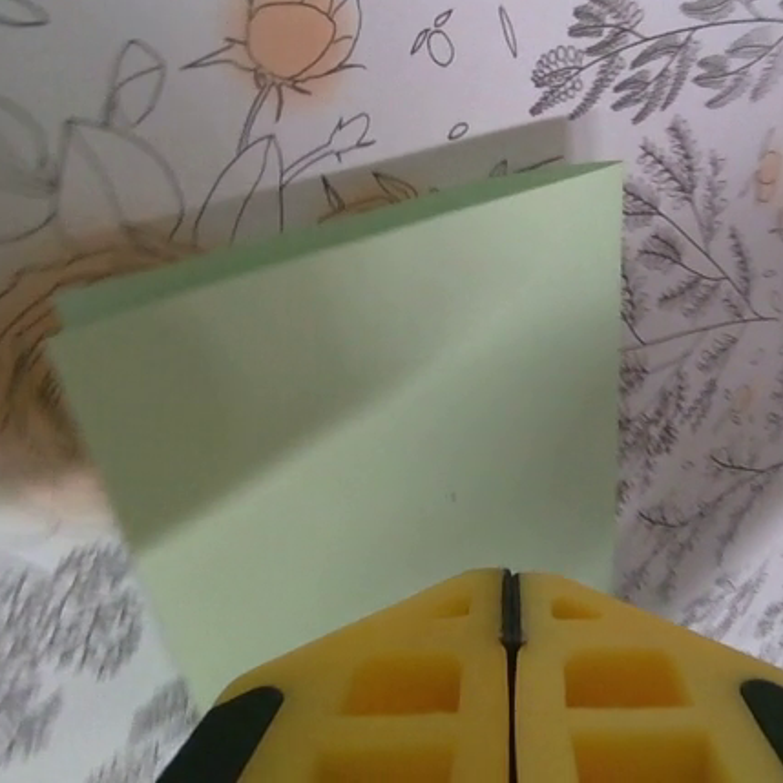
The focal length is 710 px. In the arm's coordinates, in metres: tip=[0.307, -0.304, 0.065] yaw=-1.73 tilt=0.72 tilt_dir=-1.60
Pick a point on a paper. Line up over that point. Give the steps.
Paper: pixel (338, 417)
Spot straight below the gripper: (367, 496)
Error right in the image: about -0.004 m
Error up in the image: about 0.017 m
Image right, in the arm's axes = (cos(yaw), sin(yaw)) = (cos(-1.73), sin(-1.73)) = (-0.159, -0.987)
Image up, in the arm's axes = (-sin(yaw), cos(yaw)) = (0.987, -0.159)
Move = error right * image right + error up * image up = -0.004 * (-0.159, -0.987) + 0.017 * (0.987, -0.159) = (0.017, 0.001) m
Goal = tip + move = (0.307, -0.304) + (0.017, 0.001) = (0.324, -0.303) m
Length of the move = sqrt(0.017^2 + 0.001^2) = 0.017 m
Lined up before moving (within 0.02 m)? 0.017 < 0.02, so yes
